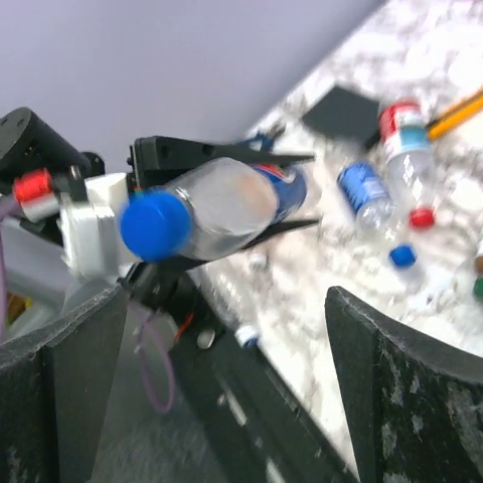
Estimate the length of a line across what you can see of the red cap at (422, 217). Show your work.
Real size ≈ 3.1 cm
Endpoints: (409, 217), (434, 217)
Size in the image = 434 - 409 = 25 px
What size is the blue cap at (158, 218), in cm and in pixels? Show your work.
Real size ≈ 3.3 cm
Endpoints: (140, 257), (171, 193)
Size in the image = √((171 - 140)² + (257 - 193)²) = 71 px
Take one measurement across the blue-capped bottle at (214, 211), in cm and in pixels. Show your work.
Real size ≈ 5.0 cm
Endpoints: (196, 168), (232, 251)
Size in the image = √((232 - 196)² + (251 - 168)²) = 90 px
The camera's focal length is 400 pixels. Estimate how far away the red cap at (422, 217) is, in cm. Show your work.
Distance from the camera = focal length · real size / size in the image = 400 · 3.1 / 25 = 49.6 cm
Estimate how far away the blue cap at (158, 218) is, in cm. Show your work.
Distance from the camera = focal length · real size / size in the image = 400 · 3.3 / 71 = 18.6 cm
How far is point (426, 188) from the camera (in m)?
0.557
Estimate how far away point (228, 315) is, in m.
0.636
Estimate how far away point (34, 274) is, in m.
0.832
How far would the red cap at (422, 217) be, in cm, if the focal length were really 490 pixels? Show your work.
Distance from the camera = focal length · real size / size in the image = 490 · 3.1 / 25 = 60.8 cm
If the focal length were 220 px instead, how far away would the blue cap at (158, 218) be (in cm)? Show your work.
Distance from the camera = focal length · real size / size in the image = 220 · 3.3 / 71 = 10.2 cm
